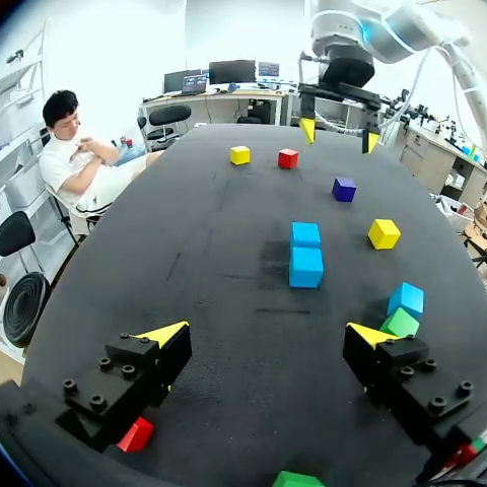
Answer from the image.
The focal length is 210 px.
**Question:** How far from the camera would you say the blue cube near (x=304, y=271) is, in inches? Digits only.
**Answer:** 8.0

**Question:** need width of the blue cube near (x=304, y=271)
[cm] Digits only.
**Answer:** 3.3

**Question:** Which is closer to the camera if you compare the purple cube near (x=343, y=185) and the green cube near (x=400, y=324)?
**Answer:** green cube

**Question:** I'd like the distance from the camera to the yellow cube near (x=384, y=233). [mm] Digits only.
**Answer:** 247

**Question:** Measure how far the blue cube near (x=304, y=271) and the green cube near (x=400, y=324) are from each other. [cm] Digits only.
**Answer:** 10.8

